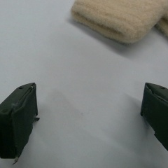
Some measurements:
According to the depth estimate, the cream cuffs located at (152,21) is 4.9 in from the camera.
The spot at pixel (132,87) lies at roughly 4.6 in from the camera.
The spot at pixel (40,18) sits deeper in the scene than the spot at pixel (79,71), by 1.2 in.
